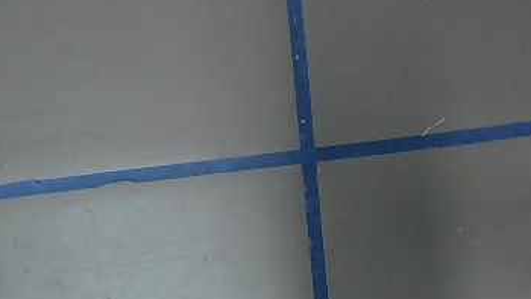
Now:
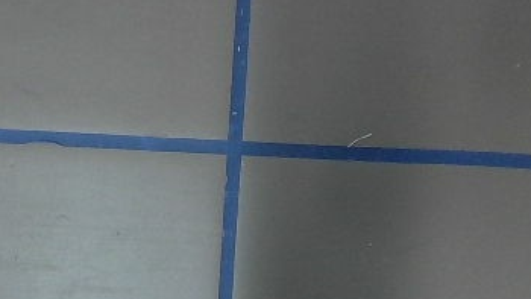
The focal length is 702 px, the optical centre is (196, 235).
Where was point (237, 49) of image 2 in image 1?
[296, 57]
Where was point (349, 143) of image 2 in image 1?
[423, 132]
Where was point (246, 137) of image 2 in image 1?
[318, 143]
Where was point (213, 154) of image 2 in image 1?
[287, 165]
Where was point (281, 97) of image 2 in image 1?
[347, 98]
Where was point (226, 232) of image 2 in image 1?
[313, 241]
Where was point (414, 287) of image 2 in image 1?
[512, 264]
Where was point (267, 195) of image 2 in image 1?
[348, 197]
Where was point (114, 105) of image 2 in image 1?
[182, 134]
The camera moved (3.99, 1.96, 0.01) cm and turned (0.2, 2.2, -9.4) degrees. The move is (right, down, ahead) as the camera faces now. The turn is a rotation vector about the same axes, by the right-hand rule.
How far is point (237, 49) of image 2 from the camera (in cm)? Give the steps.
Same point in image 1: (296, 57)
Lens distortion: small
Without the rotation = (296, 57) rotated by (-0.2, -2.2, 9.4) degrees = (296, 77)
Shift in x = 296 - 237 = 59 px
Pixels from centre = 296 - 196 = 100 px
Depth = (focal length × move right - pixels from centre × move ahead) / shift = (702 × 3.99 - 100 × 0.01) / 59 = (2800.98 - 1) / 59 = 2799.98 / 59 = 47.5 cm
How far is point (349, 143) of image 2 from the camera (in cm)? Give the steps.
Same point in image 1: (423, 132)
Lens distortion: small
Without the rotation = (423, 132) rotated by (-0.2, -2.2, 9.4) degrees = (407, 171)
Shift in x = 407 - 349 = 58 px
Pixels from centre = 407 - 196 = 211 px
Depth = (focal length × move right - pixels from centre × move ahead) / shift = (702 × 3.99 - 211 × 0.01) / 58 = (2800.98 - 2.11) / 58 = 2798.87 / 58 = 48.3 cm
